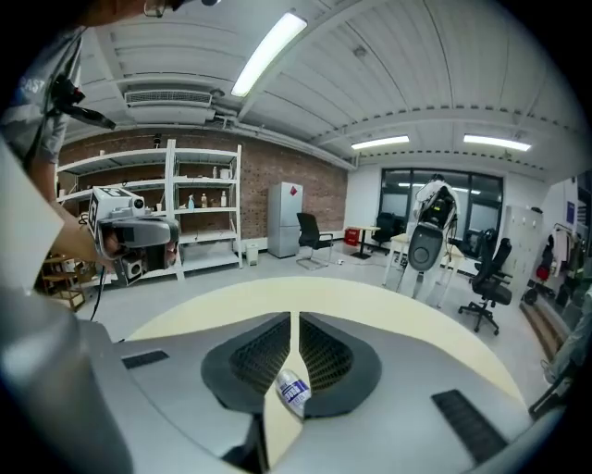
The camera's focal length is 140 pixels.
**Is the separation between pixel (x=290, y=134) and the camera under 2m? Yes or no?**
No

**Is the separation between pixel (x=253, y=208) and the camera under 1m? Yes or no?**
No

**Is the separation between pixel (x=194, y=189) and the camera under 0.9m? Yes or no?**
No

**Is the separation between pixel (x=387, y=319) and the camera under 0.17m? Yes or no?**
No

